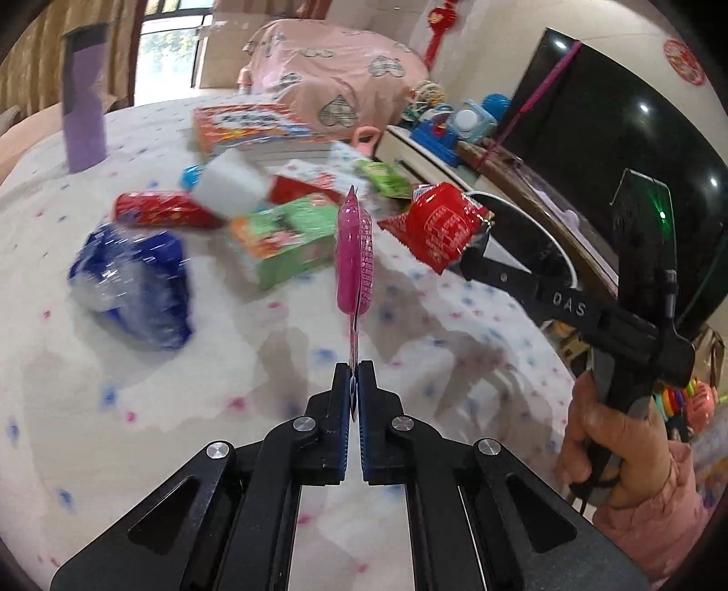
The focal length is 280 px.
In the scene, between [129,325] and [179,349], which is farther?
[179,349]

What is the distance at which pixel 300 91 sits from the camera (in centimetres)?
104.7

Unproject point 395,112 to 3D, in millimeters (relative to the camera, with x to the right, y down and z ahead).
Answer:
(247, -1022, 1281)

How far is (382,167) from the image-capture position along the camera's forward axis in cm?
31.5

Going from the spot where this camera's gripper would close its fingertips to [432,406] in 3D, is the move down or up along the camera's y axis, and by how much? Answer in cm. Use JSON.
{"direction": "down", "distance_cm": 3.4}

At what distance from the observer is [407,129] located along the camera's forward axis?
1.305 m

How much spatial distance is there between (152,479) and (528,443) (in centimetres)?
24.6

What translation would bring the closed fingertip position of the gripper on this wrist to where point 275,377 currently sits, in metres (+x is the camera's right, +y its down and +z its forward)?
(-0.041, 0.009, 0.018)

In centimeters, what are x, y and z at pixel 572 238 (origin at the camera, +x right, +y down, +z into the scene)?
(75.6, -20.5, 71.9)

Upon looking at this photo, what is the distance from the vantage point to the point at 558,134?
2.470ft

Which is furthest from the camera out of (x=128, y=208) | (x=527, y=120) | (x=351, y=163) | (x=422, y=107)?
(x=422, y=107)

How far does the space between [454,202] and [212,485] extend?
18.3cm

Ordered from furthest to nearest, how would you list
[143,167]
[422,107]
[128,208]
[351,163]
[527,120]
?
[422,107] > [527,120] > [351,163] > [143,167] > [128,208]

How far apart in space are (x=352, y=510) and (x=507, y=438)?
0.405 ft

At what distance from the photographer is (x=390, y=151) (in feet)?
4.272

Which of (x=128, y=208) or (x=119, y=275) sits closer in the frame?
(x=119, y=275)

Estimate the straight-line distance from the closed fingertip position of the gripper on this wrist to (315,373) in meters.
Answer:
0.035

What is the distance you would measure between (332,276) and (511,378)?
16.9 centimetres

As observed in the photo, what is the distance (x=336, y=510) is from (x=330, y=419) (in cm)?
7.2

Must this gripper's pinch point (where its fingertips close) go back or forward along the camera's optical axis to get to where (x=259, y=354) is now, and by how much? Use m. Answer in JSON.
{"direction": "forward", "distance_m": 0.023}

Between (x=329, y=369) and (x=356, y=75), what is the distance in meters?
1.548

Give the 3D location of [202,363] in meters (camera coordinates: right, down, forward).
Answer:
(-0.083, 0.036, 0.138)

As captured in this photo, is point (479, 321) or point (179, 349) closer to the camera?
point (179, 349)

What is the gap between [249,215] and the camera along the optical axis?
182 mm

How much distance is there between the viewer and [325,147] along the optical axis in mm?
320

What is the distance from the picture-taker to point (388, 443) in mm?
76

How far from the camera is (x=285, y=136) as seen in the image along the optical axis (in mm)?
299
